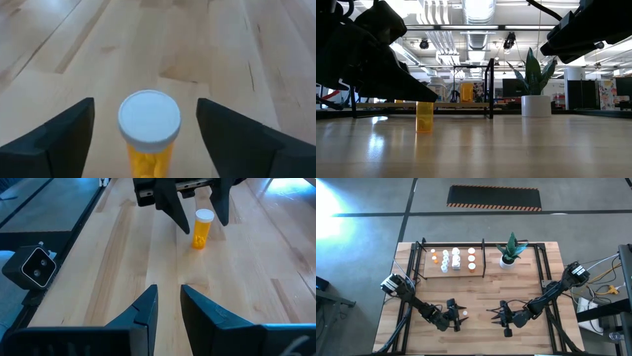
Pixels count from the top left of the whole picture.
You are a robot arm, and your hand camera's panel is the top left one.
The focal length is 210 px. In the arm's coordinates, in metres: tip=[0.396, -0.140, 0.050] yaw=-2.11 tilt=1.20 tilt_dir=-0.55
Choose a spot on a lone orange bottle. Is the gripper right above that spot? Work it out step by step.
Lone orange bottle: at (149, 135)
Going straight down, the gripper lands at: (142, 149)
Error right in the image ≈ -0.002 m
Error up in the image ≈ -0.026 m, ignoring height (the point only appears above the landing spot because of the viewpoint)
Image right, in the arm's axes = (cos(yaw), sin(yaw)) = (cos(-2.11), sin(-2.11)) = (-0.513, -0.858)
Image up, in the arm's axes = (-sin(yaw), cos(yaw)) = (0.858, -0.513)
Move = error right × image right + error up × image up = -0.002 × (-0.513, -0.858) + (-0.026) × (0.858, -0.513) = (-0.021, 0.015) m
Goal = tip + move = (0.396, -0.140) + (-0.021, 0.015) = (0.375, -0.125) m
Distance to move = √((-0.021)² + 0.015²) = 0.026 m
Lined up (within 0.02 m)? 0.026 ≥ 0.02, so no
